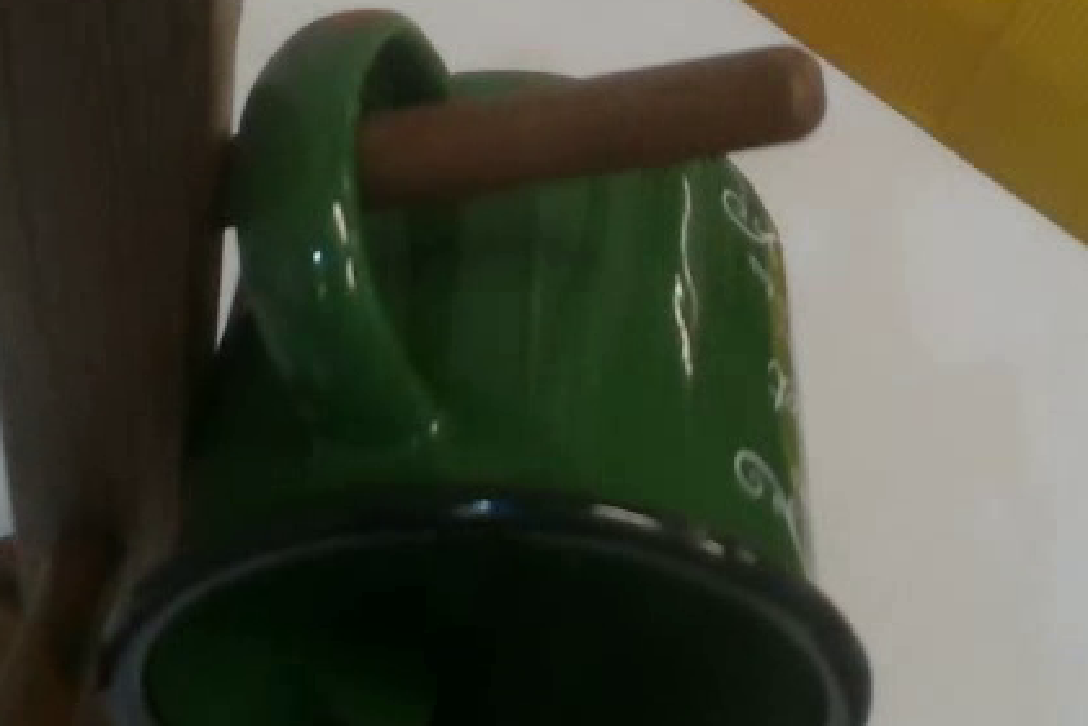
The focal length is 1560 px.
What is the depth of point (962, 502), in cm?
49.5
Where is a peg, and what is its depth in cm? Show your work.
Location: (587, 117)
Opposite edges: (358, 162), (822, 87)
Apparent size = √((822 - 358)² + (162 - 87)²) = 470 px
Physical size ≈ 4.5 cm
Depth = focal length · physical size / apparent size = 1560 · 4.5 / 470 = 14.9 cm
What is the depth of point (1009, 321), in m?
0.537
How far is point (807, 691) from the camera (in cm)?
17.8
